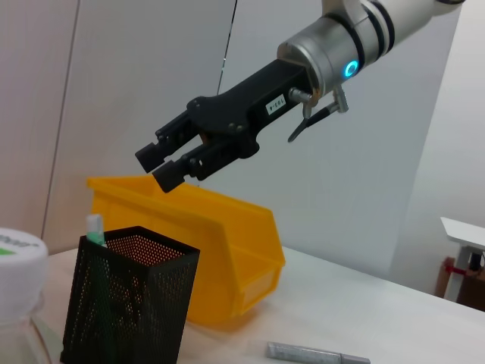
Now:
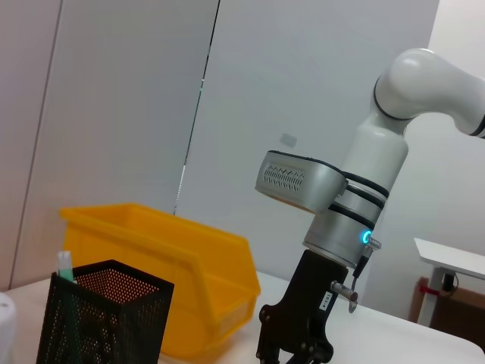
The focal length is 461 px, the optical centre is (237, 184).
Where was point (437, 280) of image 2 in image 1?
[464, 259]
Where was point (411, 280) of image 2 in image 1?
[437, 260]
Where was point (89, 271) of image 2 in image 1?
[117, 236]
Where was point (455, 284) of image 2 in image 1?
[482, 264]
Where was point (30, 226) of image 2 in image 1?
[58, 196]
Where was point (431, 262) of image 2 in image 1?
[458, 240]
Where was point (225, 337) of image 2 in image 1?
[250, 306]
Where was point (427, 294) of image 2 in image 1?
[453, 273]
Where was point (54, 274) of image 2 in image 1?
[83, 237]
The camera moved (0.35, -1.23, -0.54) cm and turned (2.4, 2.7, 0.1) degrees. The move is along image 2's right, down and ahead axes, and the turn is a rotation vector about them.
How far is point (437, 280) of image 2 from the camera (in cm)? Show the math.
Same point in image 1: (464, 259)
Lens distortion: small
Without the rotation = (464, 259) rotated by (-2.4, -2.7, -0.1) degrees = (439, 277)
Shift in y = 277 - 280 = -3 px, too small to triangulate
Estimated depth ≈ 201.8 cm
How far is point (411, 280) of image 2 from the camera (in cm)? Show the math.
Same point in image 1: (437, 260)
Lens distortion: small
Without the rotation = (437, 260) rotated by (-2.4, -2.7, -0.1) degrees = (413, 278)
Shift in x = 413 - 411 = 2 px, too small to triangulate
Estimated depth ≈ 247.2 cm
